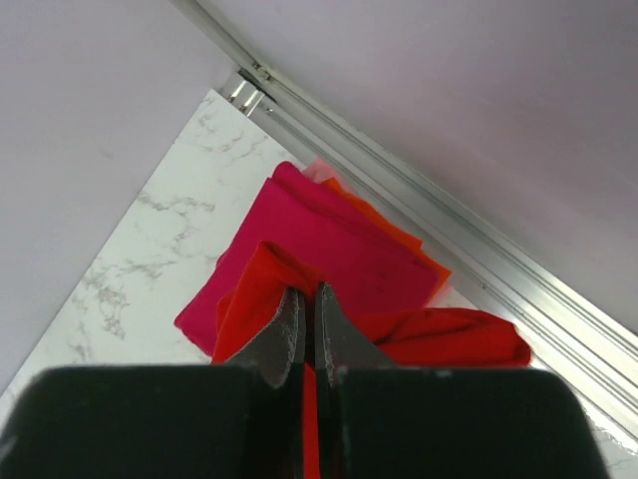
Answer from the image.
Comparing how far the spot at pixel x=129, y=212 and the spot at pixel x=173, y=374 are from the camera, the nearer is the spot at pixel x=173, y=374.
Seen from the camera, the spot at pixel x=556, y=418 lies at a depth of 31 millimetres.
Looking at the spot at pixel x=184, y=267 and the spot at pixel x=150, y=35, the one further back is the spot at pixel x=184, y=267.
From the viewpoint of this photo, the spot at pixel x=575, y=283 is 362 millimetres away.
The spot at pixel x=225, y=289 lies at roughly 440 millimetres from the camera.
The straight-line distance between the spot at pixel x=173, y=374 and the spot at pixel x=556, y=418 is 32 millimetres.
